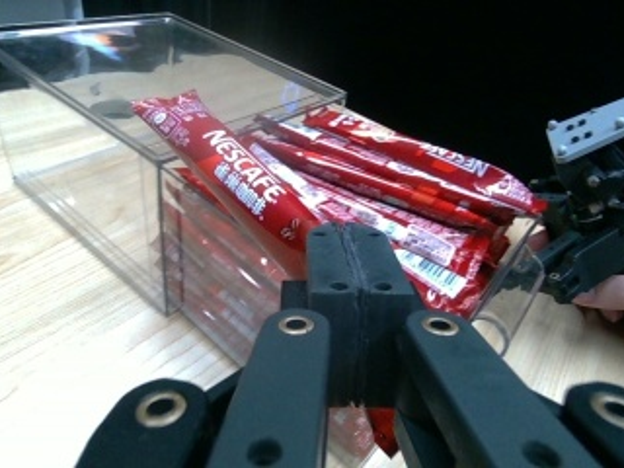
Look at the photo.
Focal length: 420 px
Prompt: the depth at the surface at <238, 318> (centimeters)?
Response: Roughly 21.7 cm.

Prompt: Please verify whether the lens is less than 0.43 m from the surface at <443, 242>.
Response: Yes.

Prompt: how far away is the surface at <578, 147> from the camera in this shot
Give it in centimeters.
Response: Roughly 26.4 cm.

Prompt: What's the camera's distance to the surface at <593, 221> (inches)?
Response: Roughly 11.1 in.

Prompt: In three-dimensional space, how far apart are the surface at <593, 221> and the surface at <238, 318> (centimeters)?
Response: Roughly 23.9 cm.

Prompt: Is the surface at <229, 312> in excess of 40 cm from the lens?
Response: No.

